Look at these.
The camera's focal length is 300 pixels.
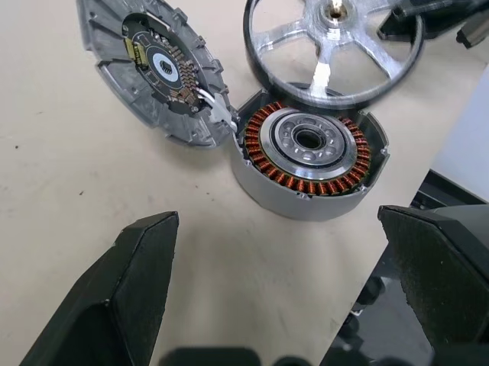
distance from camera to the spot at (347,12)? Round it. 0.18m
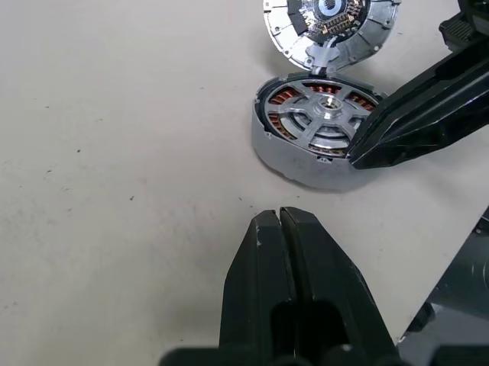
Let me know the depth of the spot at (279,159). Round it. 0.17m
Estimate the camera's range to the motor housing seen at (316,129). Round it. 0.17m
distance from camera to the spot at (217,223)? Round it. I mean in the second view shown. 0.16m
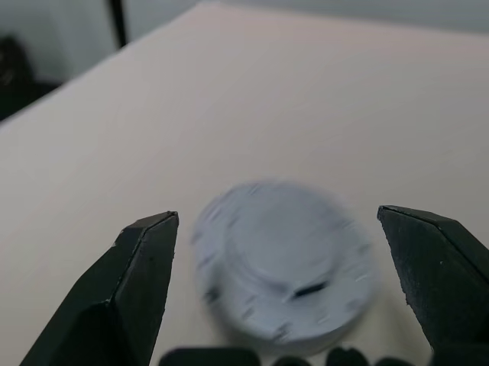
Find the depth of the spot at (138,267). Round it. 0.07m
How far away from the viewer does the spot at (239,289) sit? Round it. 0.12m
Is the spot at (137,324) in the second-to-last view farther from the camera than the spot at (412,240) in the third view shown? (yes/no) yes
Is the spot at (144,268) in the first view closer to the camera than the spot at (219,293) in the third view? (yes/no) yes
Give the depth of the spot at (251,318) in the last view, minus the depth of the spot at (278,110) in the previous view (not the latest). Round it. -0.06m
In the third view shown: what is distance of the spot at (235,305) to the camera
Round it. 0.12m
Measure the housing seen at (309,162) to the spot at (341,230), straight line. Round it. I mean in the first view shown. 0.04m
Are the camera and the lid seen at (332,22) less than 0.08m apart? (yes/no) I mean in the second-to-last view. no
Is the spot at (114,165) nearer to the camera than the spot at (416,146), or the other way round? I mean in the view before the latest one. the spot at (416,146)
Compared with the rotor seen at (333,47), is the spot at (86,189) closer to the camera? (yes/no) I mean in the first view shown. yes
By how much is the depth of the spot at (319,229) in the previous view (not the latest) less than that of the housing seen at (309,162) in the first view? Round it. 0.08m
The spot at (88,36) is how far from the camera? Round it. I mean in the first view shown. 0.10m
